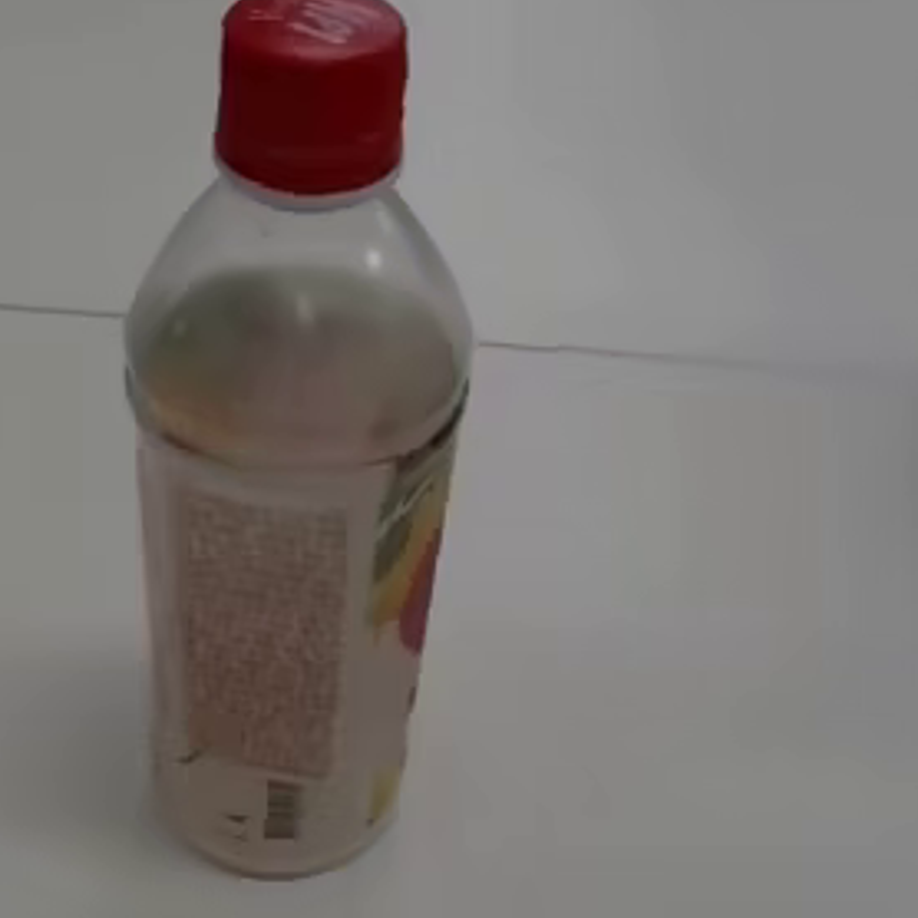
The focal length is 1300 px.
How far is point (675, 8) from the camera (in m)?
0.69
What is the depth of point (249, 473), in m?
0.24
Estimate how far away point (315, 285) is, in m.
0.22
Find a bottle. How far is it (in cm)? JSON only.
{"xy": [295, 378], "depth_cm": 22.6}
